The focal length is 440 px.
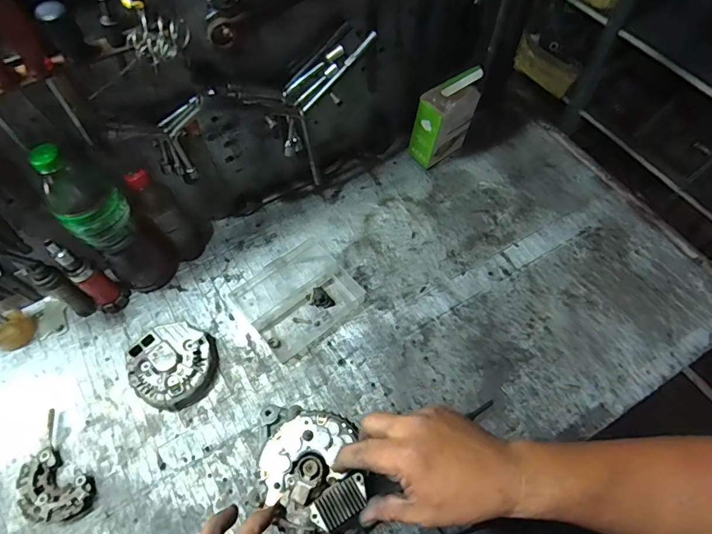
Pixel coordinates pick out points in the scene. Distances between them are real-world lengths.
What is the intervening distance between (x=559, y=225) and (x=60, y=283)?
756mm

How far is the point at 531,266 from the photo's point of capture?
0.697 metres

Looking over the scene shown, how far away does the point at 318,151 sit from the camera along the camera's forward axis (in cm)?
75.6

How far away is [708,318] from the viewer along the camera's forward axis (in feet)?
2.115

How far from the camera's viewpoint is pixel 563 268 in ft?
2.273

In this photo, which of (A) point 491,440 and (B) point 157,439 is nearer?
(A) point 491,440

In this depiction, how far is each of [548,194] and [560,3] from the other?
1.002 m

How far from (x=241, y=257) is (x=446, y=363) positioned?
0.358m

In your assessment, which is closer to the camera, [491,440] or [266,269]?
[491,440]

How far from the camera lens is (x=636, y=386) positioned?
0.602 meters

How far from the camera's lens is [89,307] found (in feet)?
2.150

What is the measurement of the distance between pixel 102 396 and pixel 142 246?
216 mm

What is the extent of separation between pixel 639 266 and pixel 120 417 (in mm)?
795

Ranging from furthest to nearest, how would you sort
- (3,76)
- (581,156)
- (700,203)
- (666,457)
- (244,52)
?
(700,203) > (581,156) > (244,52) > (3,76) > (666,457)

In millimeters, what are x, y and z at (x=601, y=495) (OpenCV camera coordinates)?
(193, 180, 349)

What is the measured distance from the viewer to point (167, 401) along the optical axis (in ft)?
1.932

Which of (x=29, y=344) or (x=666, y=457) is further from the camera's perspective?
(x=29, y=344)

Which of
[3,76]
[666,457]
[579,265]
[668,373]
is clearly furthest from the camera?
[579,265]

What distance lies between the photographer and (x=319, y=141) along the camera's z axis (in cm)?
74.2

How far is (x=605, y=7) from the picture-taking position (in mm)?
1282

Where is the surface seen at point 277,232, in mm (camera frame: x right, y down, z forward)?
(-130, -57, 736)

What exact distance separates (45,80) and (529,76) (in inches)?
62.77

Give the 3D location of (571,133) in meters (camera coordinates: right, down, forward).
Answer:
(0.783, -0.485, 1.613)
